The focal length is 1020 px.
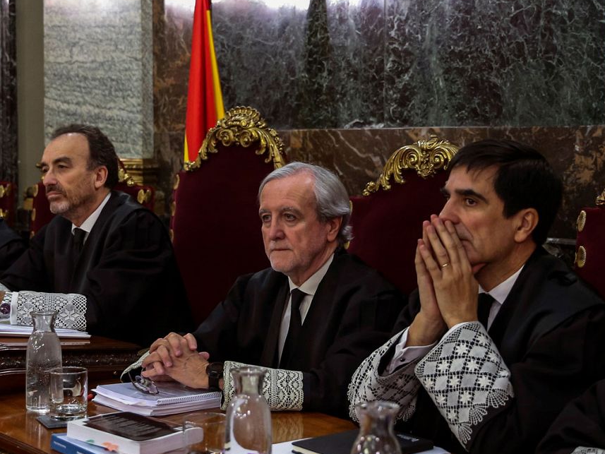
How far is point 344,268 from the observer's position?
267cm

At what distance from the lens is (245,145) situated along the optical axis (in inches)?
139

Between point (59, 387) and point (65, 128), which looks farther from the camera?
point (65, 128)

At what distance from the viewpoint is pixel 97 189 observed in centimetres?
372

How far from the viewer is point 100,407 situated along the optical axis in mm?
2273

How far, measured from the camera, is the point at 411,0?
4.19 metres

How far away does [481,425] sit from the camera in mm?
1897

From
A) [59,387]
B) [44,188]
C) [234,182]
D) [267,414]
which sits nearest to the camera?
[267,414]

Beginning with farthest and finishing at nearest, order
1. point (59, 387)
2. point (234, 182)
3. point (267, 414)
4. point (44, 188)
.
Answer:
point (44, 188)
point (234, 182)
point (59, 387)
point (267, 414)

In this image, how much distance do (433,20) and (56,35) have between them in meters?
2.15

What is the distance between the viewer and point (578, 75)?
12.2 feet

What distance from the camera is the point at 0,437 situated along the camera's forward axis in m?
2.08

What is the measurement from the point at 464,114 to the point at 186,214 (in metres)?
1.20

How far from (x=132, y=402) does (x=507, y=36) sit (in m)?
2.33

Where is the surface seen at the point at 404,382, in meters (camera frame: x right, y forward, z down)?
(0.21, 2.14, 0.33)

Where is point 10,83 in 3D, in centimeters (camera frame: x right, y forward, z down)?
(-162, 568, -80)

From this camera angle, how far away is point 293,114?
465cm

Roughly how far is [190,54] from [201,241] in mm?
1441

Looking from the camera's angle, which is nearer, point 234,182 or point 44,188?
point 234,182

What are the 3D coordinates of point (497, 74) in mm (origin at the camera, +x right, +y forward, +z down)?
(752, 3943, -588)

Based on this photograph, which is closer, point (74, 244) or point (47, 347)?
point (47, 347)

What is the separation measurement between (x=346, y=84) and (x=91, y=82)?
1.43 meters

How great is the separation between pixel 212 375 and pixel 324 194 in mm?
595
